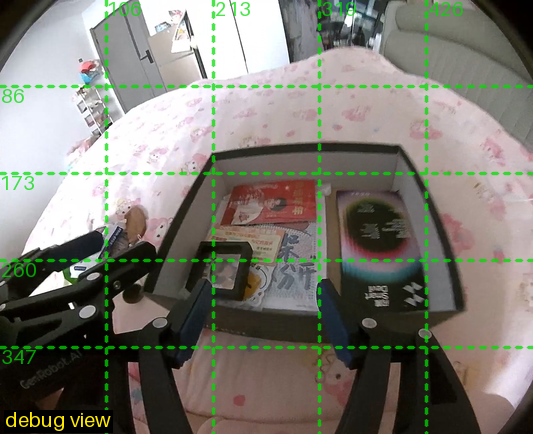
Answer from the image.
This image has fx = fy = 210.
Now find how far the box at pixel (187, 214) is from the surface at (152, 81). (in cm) Close to 262.5 centimetres.
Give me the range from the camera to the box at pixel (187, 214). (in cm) 24.7 centimetres.
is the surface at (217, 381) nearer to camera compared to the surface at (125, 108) yes
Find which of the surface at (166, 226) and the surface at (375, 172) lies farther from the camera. That's the surface at (166, 226).
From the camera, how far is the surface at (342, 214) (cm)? 25.8 centimetres or so.
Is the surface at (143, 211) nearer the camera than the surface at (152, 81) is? yes
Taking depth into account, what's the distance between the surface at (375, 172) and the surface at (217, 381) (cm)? About 36.4 centimetres apart.
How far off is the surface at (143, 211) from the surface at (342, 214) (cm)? About 39.4 centimetres apart.
